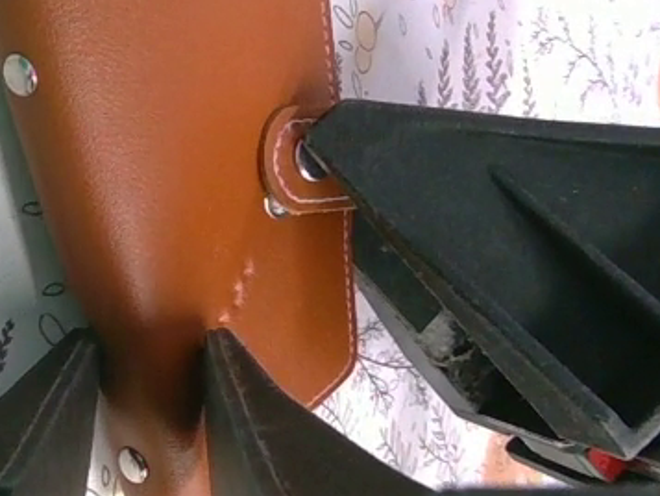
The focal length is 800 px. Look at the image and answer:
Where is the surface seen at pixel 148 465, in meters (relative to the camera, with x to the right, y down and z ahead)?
(-0.033, 0.040, 0.143)

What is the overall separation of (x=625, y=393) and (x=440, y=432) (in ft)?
0.440

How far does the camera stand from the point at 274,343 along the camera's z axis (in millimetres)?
163

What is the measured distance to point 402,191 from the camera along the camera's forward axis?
0.524 feet

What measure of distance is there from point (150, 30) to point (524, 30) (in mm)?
216

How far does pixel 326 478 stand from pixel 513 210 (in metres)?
0.095

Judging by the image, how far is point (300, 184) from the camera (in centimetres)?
16.2

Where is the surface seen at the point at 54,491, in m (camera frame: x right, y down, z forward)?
(-0.037, 0.033, 0.101)

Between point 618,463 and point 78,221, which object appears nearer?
point 78,221

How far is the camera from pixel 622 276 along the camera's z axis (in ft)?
0.527

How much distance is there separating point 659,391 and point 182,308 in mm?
85

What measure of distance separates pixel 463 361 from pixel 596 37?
24.1cm

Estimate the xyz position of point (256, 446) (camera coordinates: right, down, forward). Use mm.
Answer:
(-9, 23, 91)

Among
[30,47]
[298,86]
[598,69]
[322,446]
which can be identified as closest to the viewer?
[322,446]

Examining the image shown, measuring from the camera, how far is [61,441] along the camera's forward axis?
10.4 centimetres

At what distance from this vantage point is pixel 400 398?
0.854ft

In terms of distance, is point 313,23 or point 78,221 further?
point 313,23

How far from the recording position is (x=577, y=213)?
0.547ft

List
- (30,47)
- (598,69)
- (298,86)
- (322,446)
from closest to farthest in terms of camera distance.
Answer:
(322,446), (30,47), (298,86), (598,69)

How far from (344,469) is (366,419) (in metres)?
0.160

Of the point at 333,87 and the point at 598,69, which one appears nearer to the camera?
the point at 333,87

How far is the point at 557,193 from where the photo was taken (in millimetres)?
166

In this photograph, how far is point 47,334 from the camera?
13.8 cm
